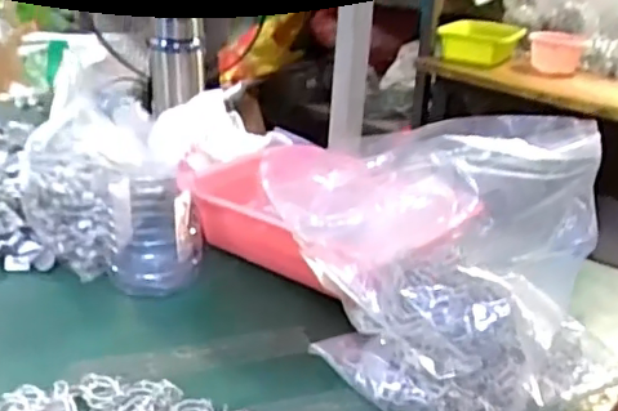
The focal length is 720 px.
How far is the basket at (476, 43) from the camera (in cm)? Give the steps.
Opposite edges: (436, 30), (519, 42)
Real span ≈ 22.0 cm
Span in pixels = √((519 − 436)² + (42 − 30)²) = 84 px
Distance from the camera = focal length × real span / span in pixels = 720 × 22.0 / 84 = 188.6 cm
